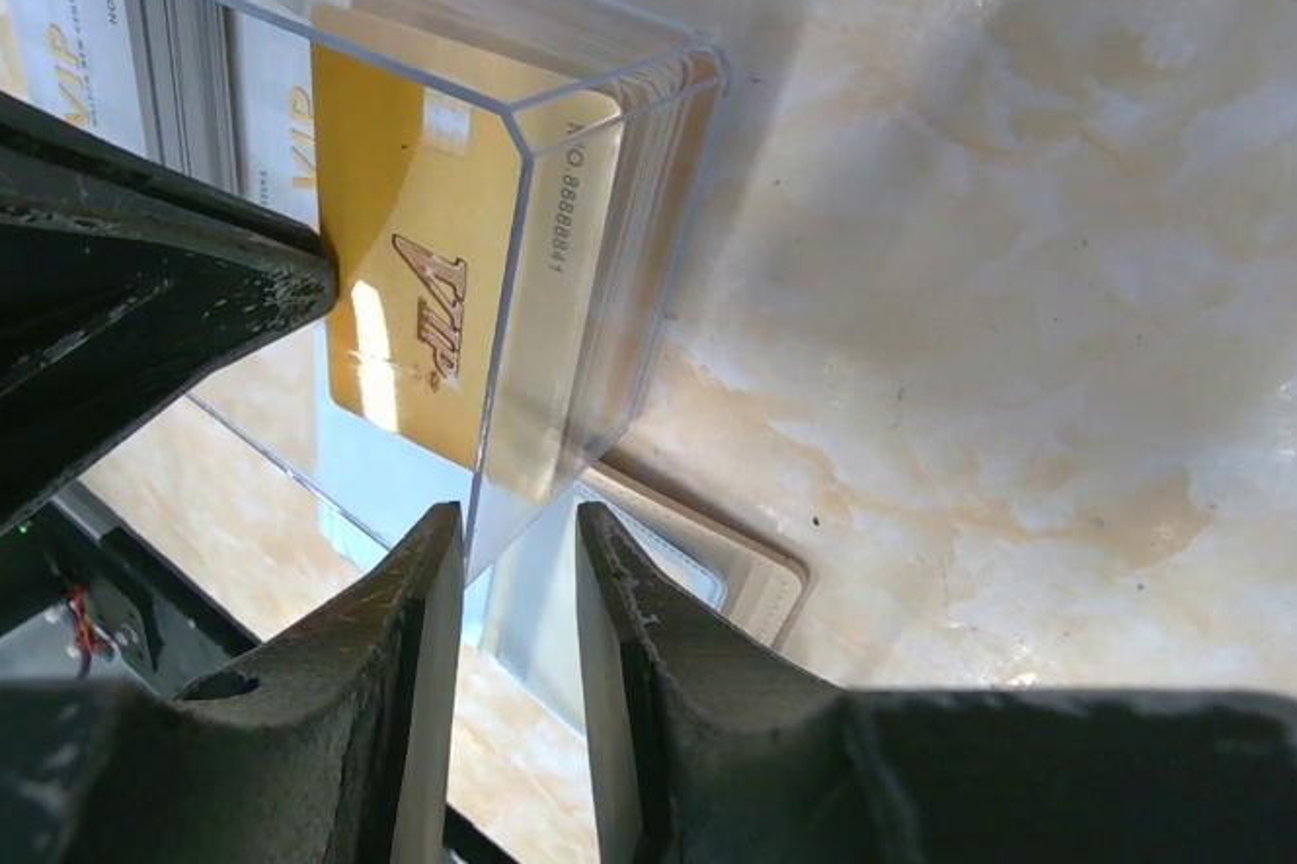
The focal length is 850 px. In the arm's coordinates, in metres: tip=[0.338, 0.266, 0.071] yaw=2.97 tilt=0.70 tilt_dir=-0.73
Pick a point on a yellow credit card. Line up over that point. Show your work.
Yellow credit card: pixel (418, 153)
Going straight down, the gripper lands at: (668, 393)
Gap right in the image ≈ -0.025 m
Gap up in the image ≈ 0.059 m
Image right, in the arm's axes = (cos(yaw), sin(yaw)) = (cos(2.97), sin(2.97)) = (-0.985, 0.171)
Image up, in the arm's axes = (-sin(yaw), cos(yaw)) = (-0.171, -0.985)
Move = gap right · image right + gap up · image up = -0.025 · (-0.985, 0.171) + 0.059 · (-0.171, -0.985) = (0.015, -0.062) m
Target = tip + move = (0.338, 0.266) + (0.015, -0.062) = (0.353, 0.204) m
Length of the move = √(0.015² + (-0.062)²) = 0.064 m
Already lined up (within 0.02 m)? 0.064 ≥ 0.02, so no
